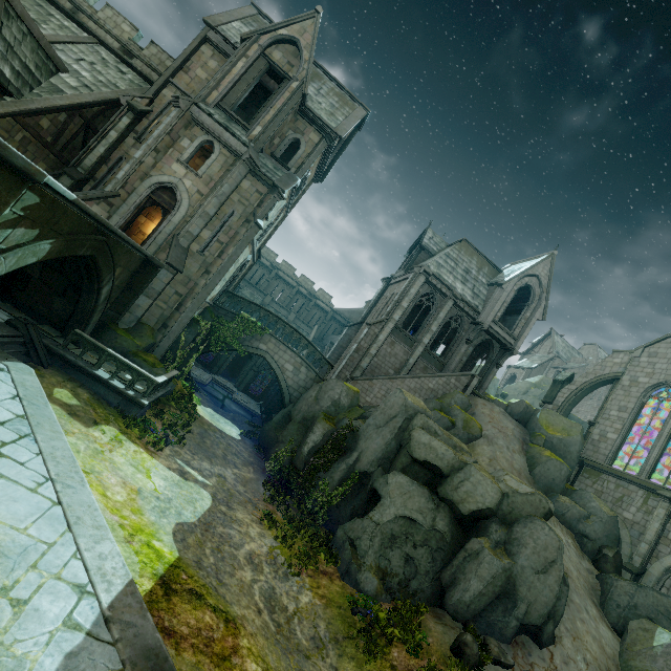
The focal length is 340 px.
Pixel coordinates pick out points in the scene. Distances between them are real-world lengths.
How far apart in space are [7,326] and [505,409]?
29.0m

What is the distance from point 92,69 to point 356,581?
28.4 m

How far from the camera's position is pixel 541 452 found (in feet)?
71.9

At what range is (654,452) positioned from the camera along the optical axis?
808 inches

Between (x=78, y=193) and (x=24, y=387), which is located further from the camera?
(x=78, y=193)

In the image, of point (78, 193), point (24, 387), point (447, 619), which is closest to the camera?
point (24, 387)

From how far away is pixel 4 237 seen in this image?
25.6 feet

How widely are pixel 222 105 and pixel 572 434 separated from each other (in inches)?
1198

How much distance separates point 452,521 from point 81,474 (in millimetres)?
13409

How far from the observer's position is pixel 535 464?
2128cm

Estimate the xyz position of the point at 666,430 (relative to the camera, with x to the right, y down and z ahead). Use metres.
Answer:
(20.44, 5.86, 20.73)

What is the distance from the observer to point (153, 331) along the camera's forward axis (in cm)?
1734

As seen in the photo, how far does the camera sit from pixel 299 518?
618 inches

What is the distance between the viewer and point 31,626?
439 cm

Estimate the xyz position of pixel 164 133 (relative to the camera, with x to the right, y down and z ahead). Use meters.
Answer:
(-8.81, -10.37, 17.23)

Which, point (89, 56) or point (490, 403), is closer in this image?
point (89, 56)

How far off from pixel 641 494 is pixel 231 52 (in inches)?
1398

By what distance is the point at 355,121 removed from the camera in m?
22.8

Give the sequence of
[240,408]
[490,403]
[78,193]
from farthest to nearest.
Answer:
[240,408]
[490,403]
[78,193]

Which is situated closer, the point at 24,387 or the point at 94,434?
the point at 24,387

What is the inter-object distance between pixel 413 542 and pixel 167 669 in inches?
438

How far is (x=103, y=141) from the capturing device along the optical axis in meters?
18.1

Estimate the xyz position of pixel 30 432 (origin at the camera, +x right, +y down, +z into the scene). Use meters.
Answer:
(-7.00, 2.23, 7.71)
